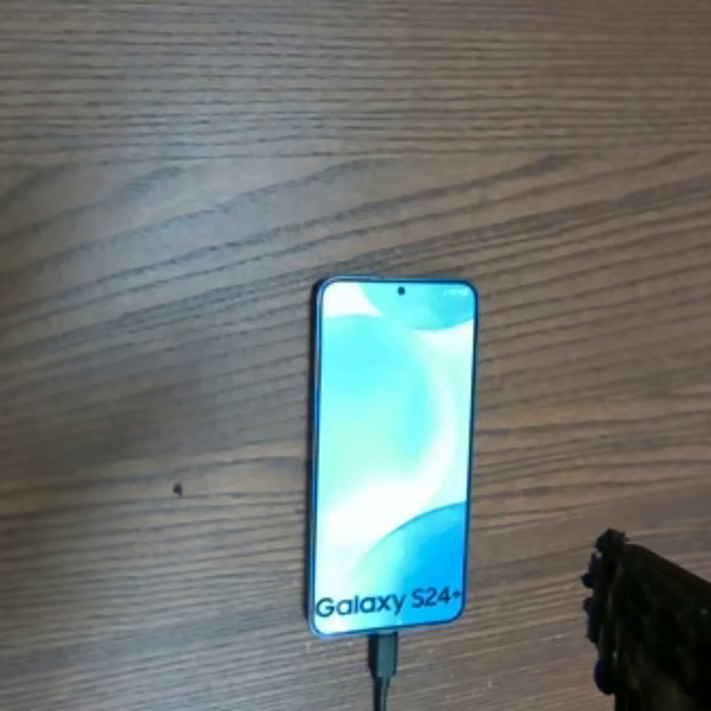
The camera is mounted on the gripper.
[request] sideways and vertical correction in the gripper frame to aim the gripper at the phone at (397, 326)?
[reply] You'd move 5.7 centimetres to the right and 6.1 centimetres down.
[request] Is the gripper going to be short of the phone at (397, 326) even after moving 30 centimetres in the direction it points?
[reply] no
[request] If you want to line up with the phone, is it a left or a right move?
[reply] That's right.
